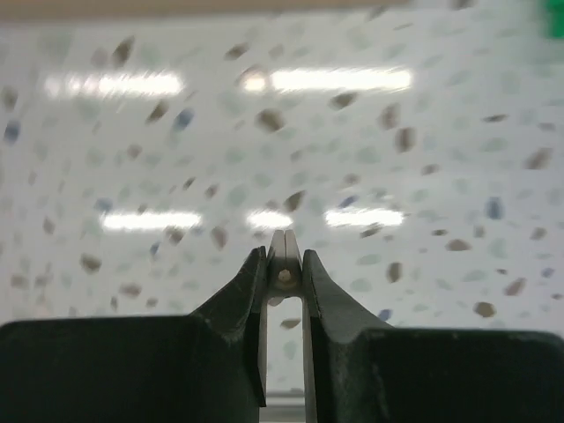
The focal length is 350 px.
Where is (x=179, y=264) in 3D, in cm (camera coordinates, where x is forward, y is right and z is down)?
(31.9, -10.1, 4.4)

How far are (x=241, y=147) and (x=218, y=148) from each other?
19mm

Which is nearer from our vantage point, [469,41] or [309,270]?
[309,270]

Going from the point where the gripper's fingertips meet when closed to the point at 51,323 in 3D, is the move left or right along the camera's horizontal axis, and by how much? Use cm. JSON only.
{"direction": "left", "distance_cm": 2.2}

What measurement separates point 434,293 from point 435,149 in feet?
0.444

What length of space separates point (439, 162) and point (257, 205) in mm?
160

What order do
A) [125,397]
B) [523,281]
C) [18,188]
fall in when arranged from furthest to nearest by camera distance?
1. [523,281]
2. [18,188]
3. [125,397]

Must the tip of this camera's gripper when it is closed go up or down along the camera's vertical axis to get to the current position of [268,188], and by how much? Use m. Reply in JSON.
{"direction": "up", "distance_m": 0.043}

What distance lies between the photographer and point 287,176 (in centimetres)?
29.8

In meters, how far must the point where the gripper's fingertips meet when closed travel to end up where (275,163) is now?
0.159

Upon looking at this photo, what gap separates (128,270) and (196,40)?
0.210 meters

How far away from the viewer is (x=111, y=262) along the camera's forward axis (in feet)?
1.043

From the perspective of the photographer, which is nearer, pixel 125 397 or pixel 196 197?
pixel 125 397

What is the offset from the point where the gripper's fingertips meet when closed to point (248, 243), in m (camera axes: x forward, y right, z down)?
(0.164, -0.035, 0.006)

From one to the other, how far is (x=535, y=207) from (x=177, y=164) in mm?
316

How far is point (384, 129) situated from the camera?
0.287 meters

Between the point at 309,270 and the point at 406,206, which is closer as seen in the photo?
the point at 309,270

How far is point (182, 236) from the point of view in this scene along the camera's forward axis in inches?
12.26

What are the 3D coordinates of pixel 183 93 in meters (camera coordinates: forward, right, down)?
(0.280, -0.085, -0.100)

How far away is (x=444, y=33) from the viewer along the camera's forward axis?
0.268 m

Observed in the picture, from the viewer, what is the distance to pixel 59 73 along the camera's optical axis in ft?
0.905

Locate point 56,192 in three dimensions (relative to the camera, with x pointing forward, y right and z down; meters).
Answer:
(0.301, -0.204, -0.021)

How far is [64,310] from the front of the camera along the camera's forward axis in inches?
13.04

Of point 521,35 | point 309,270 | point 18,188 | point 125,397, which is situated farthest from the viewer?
point 18,188

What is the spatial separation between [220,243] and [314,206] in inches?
3.55

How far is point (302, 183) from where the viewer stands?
0.299 meters

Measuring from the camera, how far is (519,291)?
326mm
